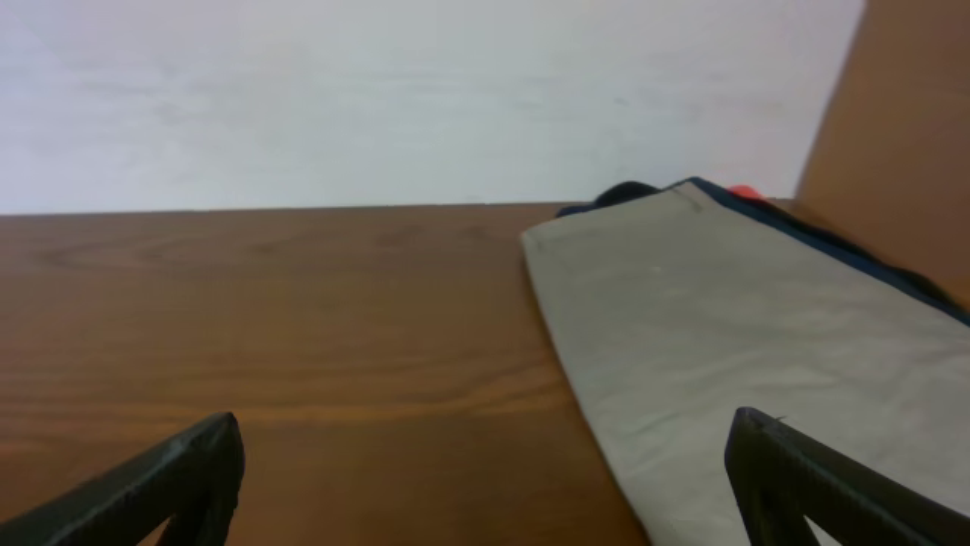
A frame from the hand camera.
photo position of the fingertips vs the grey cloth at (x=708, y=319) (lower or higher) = lower
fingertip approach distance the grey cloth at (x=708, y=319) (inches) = 9.7
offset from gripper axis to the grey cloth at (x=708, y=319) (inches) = right 6.6, down 4.5
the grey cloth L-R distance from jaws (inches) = right 6.6
